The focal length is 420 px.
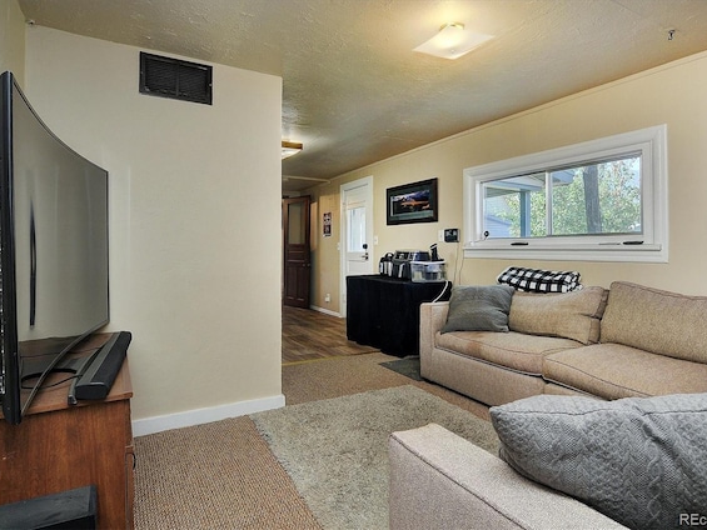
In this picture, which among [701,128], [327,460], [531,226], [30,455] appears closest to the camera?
[30,455]

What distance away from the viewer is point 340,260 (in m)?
6.62

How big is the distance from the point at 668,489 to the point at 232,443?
6.95 ft

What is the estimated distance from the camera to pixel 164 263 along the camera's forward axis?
8.30ft

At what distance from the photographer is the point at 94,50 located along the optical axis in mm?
2336

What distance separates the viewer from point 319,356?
4194 millimetres

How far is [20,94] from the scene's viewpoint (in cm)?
114

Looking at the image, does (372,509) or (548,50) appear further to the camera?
(548,50)

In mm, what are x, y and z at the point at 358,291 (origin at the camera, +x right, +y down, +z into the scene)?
(58, 306, 4847)

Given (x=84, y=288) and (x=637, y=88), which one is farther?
(x=637, y=88)

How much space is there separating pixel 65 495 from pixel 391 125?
3.67 metres

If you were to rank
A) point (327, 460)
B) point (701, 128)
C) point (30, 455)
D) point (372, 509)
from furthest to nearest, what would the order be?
1. point (701, 128)
2. point (327, 460)
3. point (372, 509)
4. point (30, 455)

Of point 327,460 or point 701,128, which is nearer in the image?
point 327,460

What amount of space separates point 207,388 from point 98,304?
0.88 metres

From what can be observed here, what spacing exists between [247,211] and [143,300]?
0.82 meters

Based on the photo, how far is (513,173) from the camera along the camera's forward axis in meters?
3.74

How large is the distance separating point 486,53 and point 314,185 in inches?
200

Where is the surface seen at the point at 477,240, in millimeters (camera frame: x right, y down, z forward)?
(1223, -241, 4172)

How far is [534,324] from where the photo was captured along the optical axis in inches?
116

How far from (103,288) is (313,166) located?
408 cm

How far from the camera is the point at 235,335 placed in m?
2.75

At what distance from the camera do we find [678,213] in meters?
2.64

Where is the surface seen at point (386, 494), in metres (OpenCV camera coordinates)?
(0.14, 0.98, 1.82)
